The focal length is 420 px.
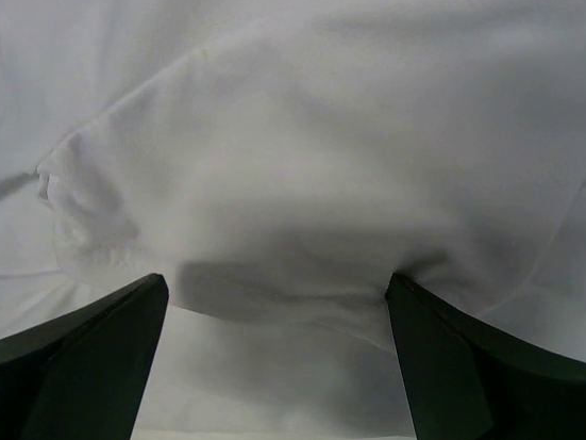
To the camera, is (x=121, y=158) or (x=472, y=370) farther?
(x=121, y=158)

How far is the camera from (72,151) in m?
0.170

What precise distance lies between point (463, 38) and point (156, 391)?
20.5 centimetres

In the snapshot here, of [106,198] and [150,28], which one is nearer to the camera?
[150,28]

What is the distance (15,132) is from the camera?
0.182m

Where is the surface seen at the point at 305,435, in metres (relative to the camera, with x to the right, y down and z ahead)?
(0.006, 0.100, 0.188)

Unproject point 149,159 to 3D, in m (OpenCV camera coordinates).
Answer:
(-0.055, -0.023, 0.161)

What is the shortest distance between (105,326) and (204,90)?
84 mm

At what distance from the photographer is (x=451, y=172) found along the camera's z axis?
127 millimetres

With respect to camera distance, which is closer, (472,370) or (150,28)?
(472,370)

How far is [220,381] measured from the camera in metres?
0.192

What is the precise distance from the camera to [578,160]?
4.60 inches

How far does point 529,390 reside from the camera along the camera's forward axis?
0.062 metres

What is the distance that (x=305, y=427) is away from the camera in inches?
7.32

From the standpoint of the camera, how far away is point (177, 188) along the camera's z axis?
0.530 ft

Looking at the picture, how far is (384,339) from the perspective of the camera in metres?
0.156

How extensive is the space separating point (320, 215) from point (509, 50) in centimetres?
7.2

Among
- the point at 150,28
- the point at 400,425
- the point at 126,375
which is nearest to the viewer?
the point at 126,375

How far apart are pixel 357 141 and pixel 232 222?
0.180ft

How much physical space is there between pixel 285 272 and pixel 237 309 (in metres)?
0.030

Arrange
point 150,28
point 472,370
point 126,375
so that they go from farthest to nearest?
1. point 150,28
2. point 126,375
3. point 472,370

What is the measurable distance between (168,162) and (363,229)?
0.254 feet

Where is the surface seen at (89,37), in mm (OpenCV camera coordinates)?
(-74, -66, 153)
